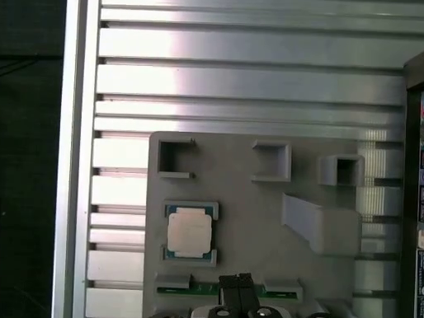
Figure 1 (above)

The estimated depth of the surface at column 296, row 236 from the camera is 0.338 m.
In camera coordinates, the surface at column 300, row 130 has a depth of 0.348 m.
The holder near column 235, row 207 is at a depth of 0.339 m.
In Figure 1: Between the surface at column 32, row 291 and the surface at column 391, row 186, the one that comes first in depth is the surface at column 391, row 186.
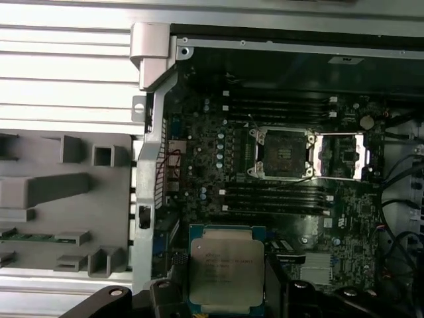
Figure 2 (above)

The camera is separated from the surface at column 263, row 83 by 0.357 m.
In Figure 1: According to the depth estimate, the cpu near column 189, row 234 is 0.325 m from the camera.
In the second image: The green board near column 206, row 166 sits 0.374 m from the camera.
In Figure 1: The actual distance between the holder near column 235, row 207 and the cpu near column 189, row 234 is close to 0.055 m.
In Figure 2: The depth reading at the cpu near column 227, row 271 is 0.150 m.
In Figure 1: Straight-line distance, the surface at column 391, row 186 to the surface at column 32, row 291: 1.279 m.
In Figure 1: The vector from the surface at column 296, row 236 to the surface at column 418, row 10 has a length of 0.278 m.
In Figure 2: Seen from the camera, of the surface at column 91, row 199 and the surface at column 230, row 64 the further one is the surface at column 91, row 199.
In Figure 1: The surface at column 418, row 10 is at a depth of 0.350 m.
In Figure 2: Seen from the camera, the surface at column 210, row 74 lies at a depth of 0.321 m.
